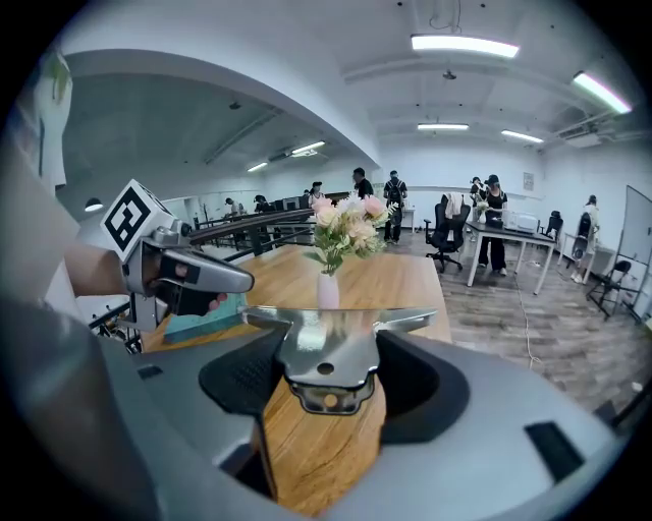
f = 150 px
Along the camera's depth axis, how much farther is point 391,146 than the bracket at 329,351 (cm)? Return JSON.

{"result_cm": 415.1}

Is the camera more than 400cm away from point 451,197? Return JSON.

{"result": false}

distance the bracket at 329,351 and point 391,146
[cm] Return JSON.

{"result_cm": 593.3}

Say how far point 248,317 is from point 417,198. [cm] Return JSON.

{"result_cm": 556.0}

